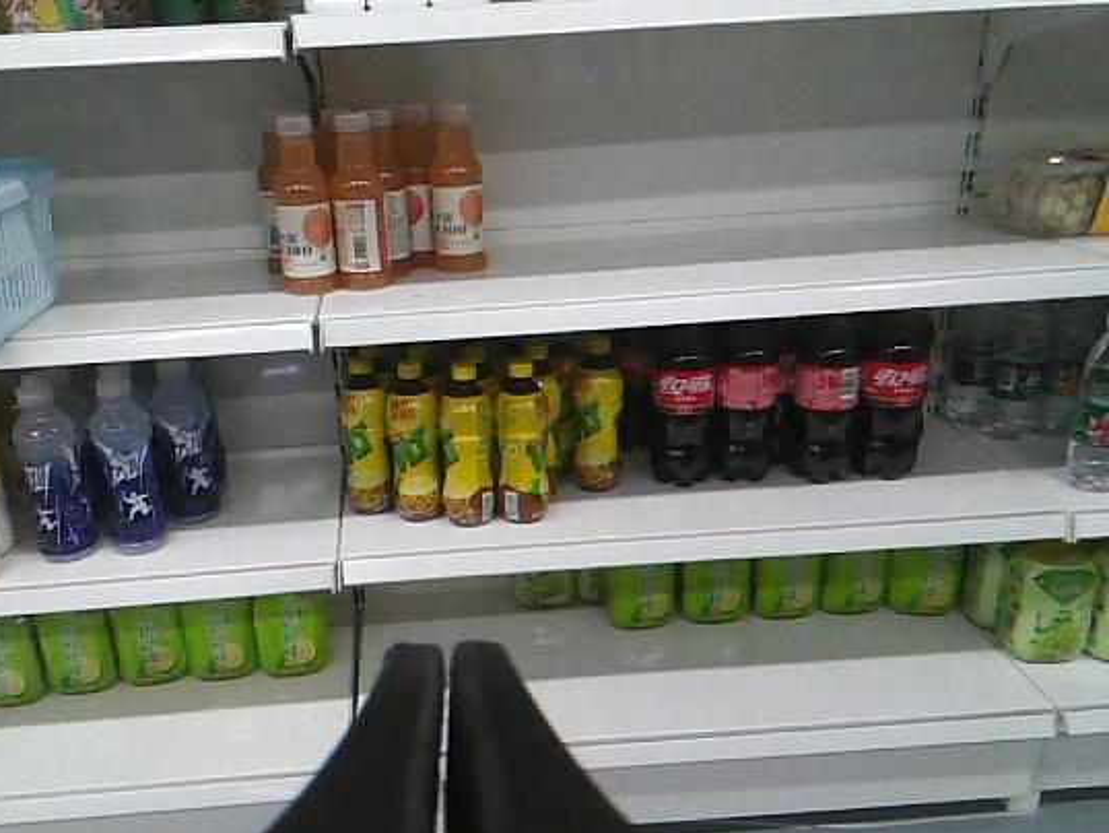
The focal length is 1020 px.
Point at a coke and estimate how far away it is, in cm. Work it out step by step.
Pixel: (685, 365)
Edges: (653, 403), (711, 406)
Apparent span = sqrt((711 - 653)^2 + (406 - 403)^2) = 58 px
Physical span: about 6.2 cm
Distance = focal length * physical span / apparent span = 1020 * 6.2 / 58 = 109.0 cm
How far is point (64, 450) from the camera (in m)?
1.045
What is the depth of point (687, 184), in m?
1.227
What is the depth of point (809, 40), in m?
1.336
